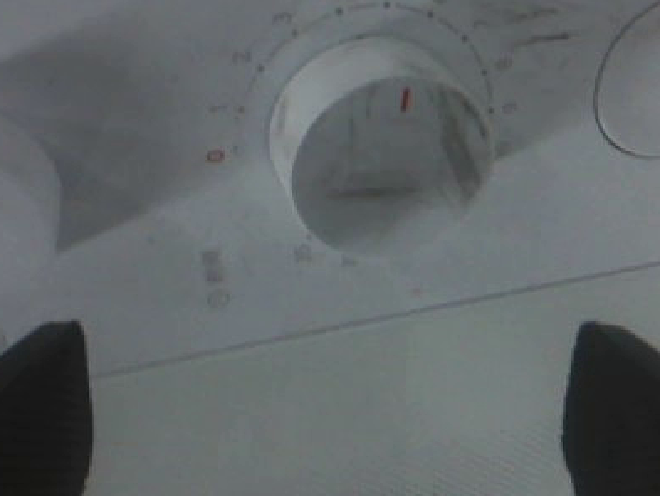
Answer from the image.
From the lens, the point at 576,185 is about 17.2 centimetres away.
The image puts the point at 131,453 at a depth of 18.6 centimetres.
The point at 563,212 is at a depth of 17.6 centimetres.
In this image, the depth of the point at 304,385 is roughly 18.7 centimetres.
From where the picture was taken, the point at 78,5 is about 12.9 centimetres away.
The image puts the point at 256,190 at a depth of 15.6 centimetres.
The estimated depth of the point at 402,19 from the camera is 14.3 centimetres.
